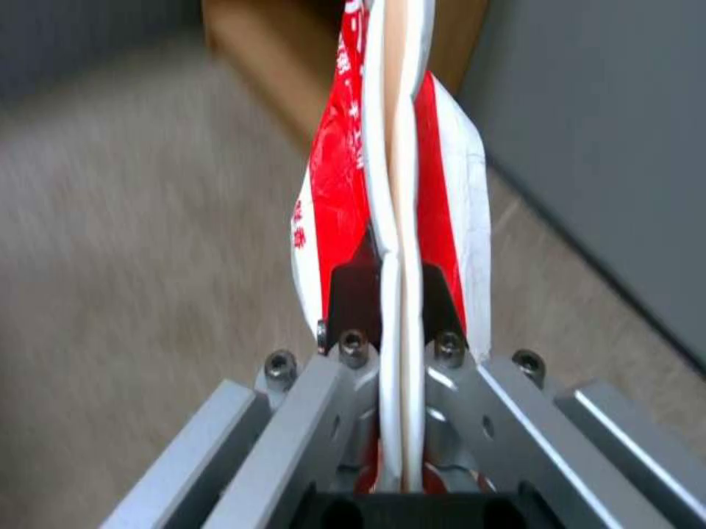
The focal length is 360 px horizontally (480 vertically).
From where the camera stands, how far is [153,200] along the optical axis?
0.421 meters

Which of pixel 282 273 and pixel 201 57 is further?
pixel 201 57

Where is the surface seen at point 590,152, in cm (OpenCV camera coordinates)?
(36.0, -12.5, 54.5)

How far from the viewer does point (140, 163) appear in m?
0.444

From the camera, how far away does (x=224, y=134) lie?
0.493 meters

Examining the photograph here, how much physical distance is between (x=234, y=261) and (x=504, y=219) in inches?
15.09

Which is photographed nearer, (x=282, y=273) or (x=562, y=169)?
(x=282, y=273)

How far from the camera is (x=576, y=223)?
59.7 centimetres

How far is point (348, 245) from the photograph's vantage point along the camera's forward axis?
14.7 centimetres

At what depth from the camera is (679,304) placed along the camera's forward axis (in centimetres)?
50.9

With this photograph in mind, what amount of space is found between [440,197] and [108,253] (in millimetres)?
376

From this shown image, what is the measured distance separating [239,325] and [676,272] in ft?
1.934

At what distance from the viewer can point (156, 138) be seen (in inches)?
18.42

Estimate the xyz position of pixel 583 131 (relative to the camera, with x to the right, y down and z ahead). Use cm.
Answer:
(34.7, -14.8, 54.2)

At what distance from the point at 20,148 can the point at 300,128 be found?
1.109 ft

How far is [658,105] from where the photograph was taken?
466 mm

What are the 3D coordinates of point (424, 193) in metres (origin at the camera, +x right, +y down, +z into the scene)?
(0.028, -0.020, 0.142)

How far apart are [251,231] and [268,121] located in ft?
0.525

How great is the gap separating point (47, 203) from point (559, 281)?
63.6 centimetres

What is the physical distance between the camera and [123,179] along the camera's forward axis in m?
0.428
